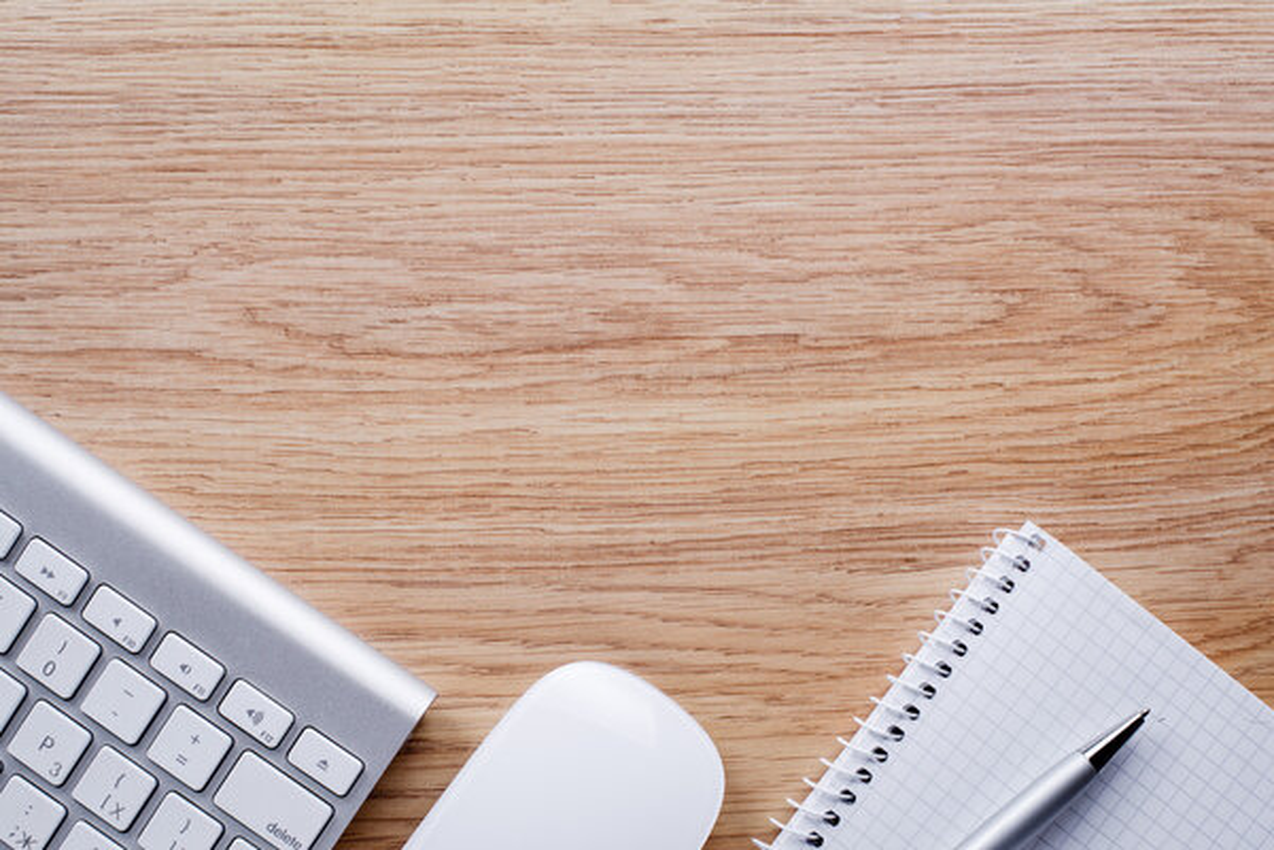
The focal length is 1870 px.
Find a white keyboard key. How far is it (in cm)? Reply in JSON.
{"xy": [124, 702], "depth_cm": 43.6}
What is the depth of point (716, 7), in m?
0.48
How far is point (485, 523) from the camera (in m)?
0.48
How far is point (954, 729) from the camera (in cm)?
46.6
